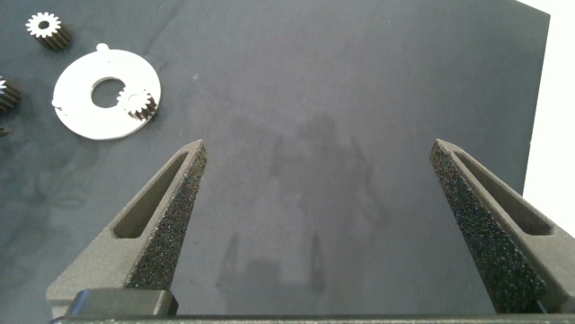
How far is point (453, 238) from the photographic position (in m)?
0.412

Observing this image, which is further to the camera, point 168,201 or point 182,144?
point 182,144

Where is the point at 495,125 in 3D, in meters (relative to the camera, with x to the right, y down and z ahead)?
(0.333, -0.060, 0.473)

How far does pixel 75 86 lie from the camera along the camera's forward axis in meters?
0.408

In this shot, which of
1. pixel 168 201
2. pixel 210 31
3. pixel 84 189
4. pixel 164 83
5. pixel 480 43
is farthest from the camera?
pixel 480 43

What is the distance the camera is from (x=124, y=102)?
0.381 m

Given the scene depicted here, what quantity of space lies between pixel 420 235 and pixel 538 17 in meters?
0.499

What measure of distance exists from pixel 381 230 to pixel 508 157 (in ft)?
0.813

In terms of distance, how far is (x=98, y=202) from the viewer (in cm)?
37.5

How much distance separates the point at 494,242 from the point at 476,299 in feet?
1.300

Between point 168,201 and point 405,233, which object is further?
point 405,233

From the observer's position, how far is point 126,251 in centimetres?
7.3

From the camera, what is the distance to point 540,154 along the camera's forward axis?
466mm

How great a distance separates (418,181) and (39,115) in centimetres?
54.3

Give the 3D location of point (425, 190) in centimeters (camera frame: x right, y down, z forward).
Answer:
(19.7, 4.1, 42.8)

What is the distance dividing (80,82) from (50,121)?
0.221 ft

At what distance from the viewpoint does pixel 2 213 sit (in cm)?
36.0

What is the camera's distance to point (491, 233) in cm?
8.5

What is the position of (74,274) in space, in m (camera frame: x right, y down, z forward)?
(-0.052, 0.026, 0.069)

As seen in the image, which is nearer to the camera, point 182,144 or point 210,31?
point 182,144

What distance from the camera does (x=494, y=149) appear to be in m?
0.459

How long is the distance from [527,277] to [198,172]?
0.109 m

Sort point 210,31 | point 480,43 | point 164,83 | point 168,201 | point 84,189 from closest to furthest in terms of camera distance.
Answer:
point 168,201 < point 84,189 < point 164,83 < point 210,31 < point 480,43
